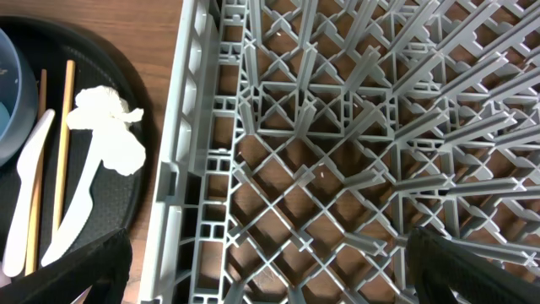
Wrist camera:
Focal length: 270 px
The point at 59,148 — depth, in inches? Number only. 12
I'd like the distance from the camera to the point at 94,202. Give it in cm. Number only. 29
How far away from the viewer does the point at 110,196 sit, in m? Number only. 0.29
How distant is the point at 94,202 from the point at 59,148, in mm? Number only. 75
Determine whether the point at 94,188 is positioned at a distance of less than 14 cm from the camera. No.
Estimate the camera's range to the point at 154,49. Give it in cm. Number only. 33
